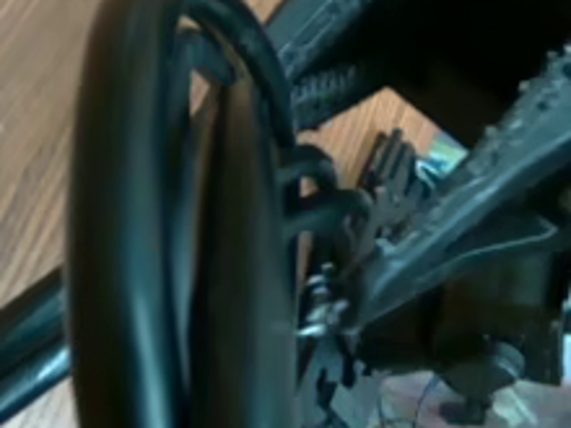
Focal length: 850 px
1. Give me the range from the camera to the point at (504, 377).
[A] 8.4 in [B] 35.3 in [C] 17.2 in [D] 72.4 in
C
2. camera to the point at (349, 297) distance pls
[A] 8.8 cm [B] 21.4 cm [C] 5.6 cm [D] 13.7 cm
D
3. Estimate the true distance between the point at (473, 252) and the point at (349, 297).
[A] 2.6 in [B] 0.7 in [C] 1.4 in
C
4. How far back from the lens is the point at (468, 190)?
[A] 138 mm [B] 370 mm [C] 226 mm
A
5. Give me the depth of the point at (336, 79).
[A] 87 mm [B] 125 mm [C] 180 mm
C
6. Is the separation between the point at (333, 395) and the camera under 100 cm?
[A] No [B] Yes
B
